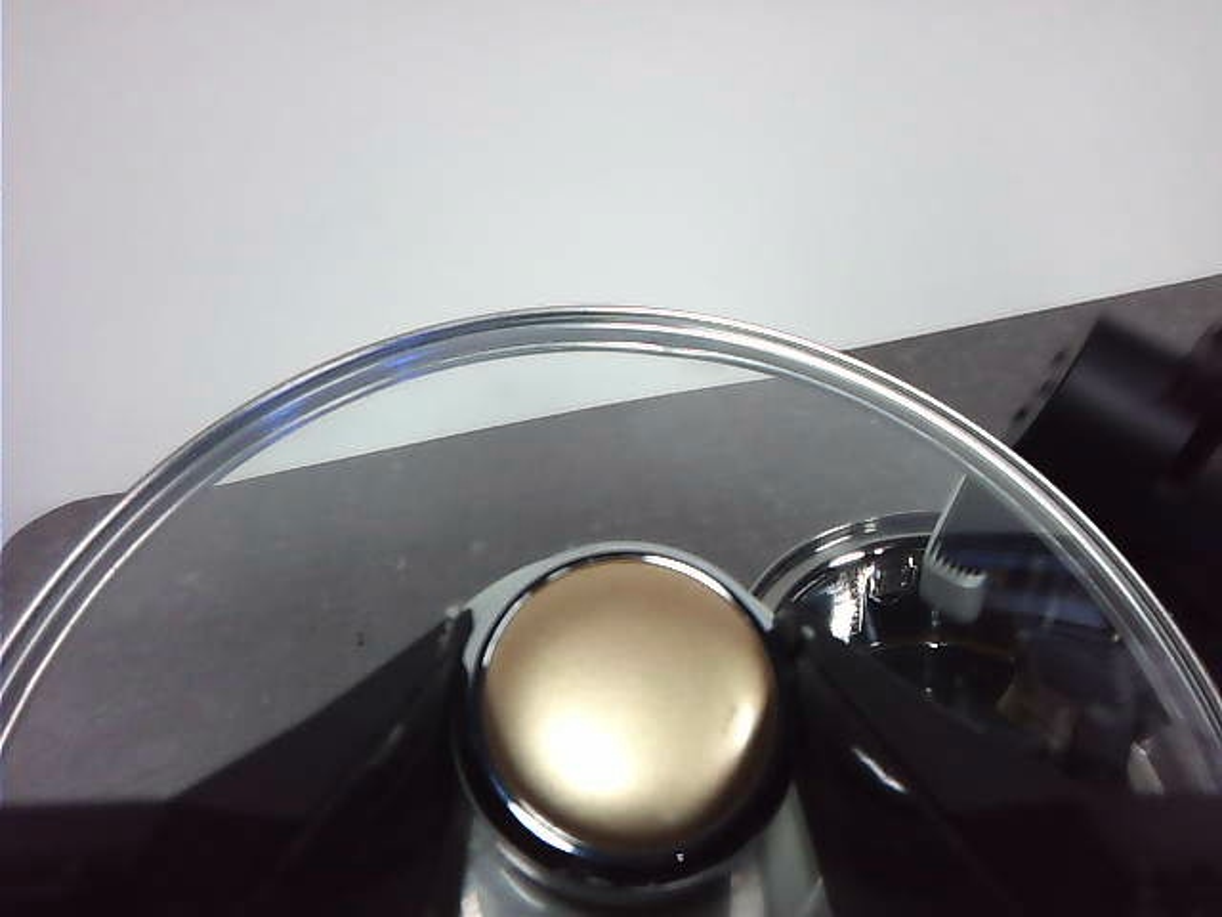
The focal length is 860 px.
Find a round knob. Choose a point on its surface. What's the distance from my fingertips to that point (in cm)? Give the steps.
Where the fingertips would meet: at (624, 634), depth ~ 13.3 cm
Round knob: at (631, 692), depth ~ 10.5 cm
Ahead = object depth - fingertip depth = 10.5 - 13.3 = -2.8 cm
Right of the fingertips ~ 0.1 cm
Down from the fingertips ~ 0.1 cm
Total distance = sqrt(ahead**2 + right**2 + down**2) = sqrt((-2.8)**2 + 0.1**2 + 0.1**2) = 2.8 cm
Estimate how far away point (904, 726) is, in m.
0.092
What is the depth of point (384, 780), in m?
0.090
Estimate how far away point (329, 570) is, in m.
0.726
